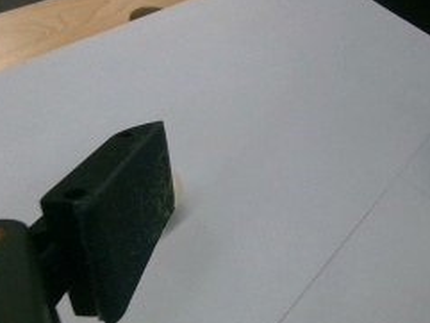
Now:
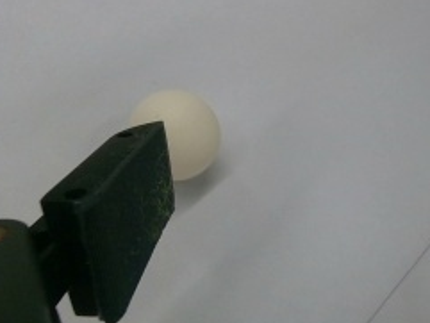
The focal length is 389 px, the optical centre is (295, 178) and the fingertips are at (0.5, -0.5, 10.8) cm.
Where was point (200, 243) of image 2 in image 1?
[171, 263]
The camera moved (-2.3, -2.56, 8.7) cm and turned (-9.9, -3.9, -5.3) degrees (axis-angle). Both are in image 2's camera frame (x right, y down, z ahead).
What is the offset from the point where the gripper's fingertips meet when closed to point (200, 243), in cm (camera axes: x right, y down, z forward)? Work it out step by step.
Same point in image 1: (171, 263)
Lens distortion: small
Corrected for the turn = (171, 263) rotated by (9.9, 3.9, 5.3) degrees = (198, 184)
Shift in y = 184 - 243 = -59 px
Pixels from centre = 184 - 178 = 6 px
Depth = (focal length * move down - pixels from centre * move ahead) / shift = (389 * (-2.56) - 6 * 8.7) / (-59) = (-995.84 - 52.2) / (-59) = -1048.04 / (-59) = 17.8 cm
Right of the camera = (x - centre x) * depth / focal length = (200 - 295) * 17.8 / 389 = -4.3 cm
Down from the camera = (y - centre y) * depth / focal length = (243 - 178) * 17.8 / 389 = 3.0 cm
From the fingertips = (right, down, depth) - fingertips = (-4.3, 3.0, 17.8) - (0.5, -0.5, 10.8) = (-4.8, 3.5, 7.0) cm
Between the fingers? no
